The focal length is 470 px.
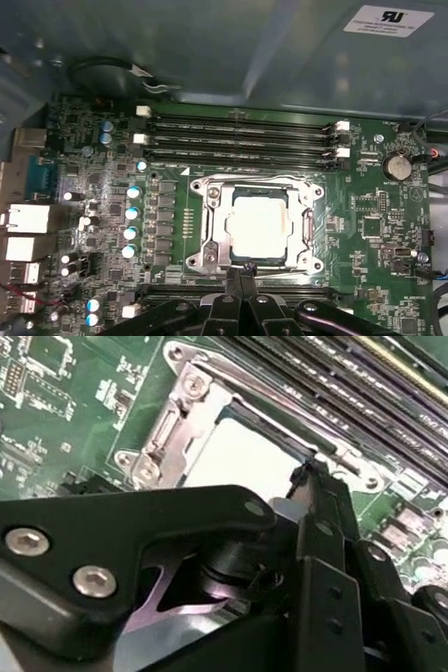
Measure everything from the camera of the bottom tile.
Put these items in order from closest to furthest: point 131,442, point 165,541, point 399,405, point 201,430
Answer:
point 165,541 → point 399,405 → point 201,430 → point 131,442

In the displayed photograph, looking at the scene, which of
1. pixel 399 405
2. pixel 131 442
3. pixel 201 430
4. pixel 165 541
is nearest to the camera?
pixel 165 541

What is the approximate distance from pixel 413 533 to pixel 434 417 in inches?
2.16

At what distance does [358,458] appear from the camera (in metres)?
0.190

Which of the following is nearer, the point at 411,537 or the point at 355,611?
the point at 355,611

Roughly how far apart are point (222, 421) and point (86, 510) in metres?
0.108

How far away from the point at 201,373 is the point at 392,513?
9.9 cm

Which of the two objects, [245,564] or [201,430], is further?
[201,430]

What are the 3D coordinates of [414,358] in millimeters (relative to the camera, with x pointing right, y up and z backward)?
(69, 53, -166)

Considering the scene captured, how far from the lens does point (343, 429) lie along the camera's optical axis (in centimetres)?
18.5

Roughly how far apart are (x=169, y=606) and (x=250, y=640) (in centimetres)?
2.9

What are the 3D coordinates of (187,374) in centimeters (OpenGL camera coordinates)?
(-1.4, 5.0, -18.8)

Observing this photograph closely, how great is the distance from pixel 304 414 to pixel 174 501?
3.83 inches

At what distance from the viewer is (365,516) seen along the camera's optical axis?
0.206m

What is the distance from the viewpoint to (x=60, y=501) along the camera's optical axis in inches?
3.58

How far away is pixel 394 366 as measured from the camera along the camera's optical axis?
0.552 ft

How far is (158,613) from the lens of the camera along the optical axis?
10.5 centimetres

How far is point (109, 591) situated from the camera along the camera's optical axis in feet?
0.250

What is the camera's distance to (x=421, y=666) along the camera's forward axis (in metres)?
0.080

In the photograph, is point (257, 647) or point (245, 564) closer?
point (257, 647)

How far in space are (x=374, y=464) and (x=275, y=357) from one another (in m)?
0.058

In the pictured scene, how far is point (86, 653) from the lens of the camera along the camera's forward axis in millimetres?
76

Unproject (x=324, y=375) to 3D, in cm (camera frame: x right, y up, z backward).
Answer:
(3.8, 4.8, -17.6)
